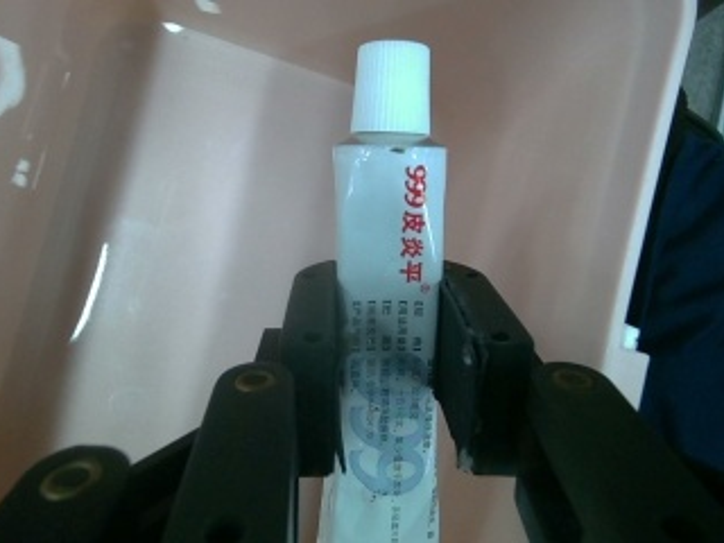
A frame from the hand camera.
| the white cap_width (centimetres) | 1.4 |
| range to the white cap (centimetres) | 9.0 |
